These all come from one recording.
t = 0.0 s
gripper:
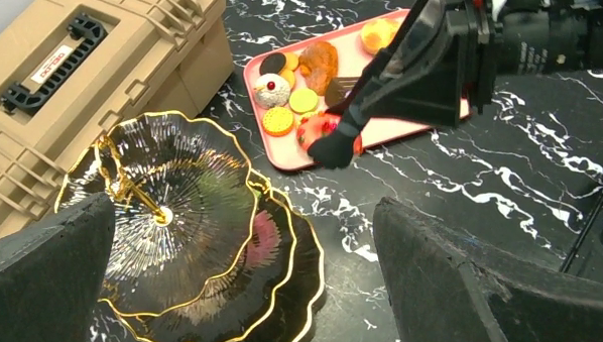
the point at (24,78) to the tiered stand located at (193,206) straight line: 32.2 cm
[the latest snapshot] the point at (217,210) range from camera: 34.6 cm
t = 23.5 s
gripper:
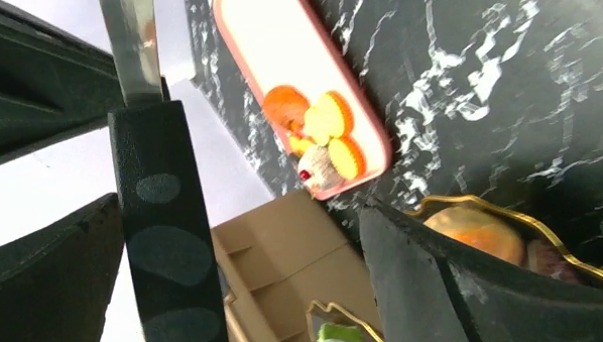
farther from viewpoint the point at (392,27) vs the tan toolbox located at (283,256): The tan toolbox located at (283,256)
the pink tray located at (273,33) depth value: 49.6 cm
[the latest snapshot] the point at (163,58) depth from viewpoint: 86.4 cm
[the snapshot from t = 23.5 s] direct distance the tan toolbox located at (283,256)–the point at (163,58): 53.0 cm
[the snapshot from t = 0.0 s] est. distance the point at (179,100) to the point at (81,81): 16.5 cm
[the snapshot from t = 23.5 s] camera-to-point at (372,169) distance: 44.5 cm
